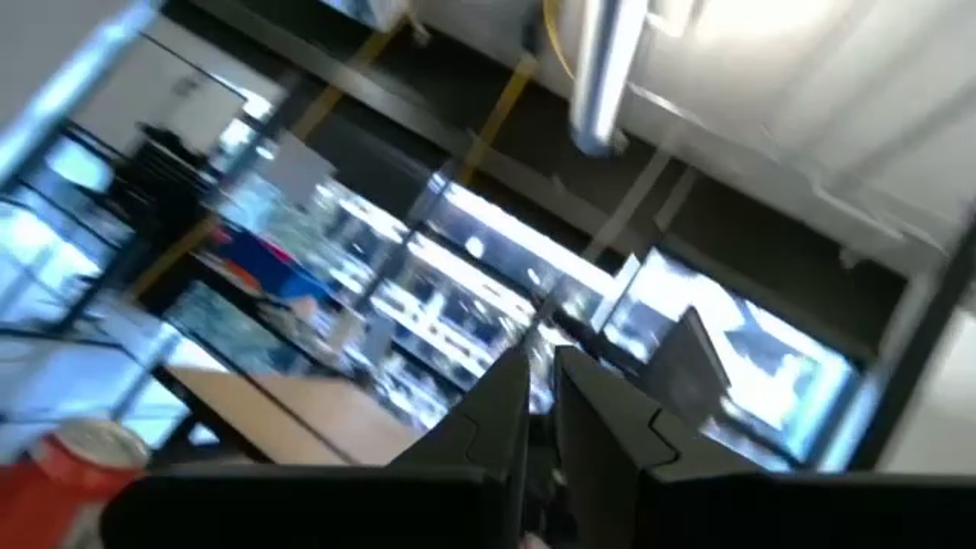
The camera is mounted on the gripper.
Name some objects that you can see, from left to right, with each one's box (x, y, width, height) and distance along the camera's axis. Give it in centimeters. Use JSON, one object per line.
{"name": "red soda can", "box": [0, 419, 149, 130], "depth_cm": 27.3}
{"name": "tubular ceiling light", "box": [570, 0, 77, 156], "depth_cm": 191.4}
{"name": "black computer monitor", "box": [631, 307, 99, 118], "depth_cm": 116.1}

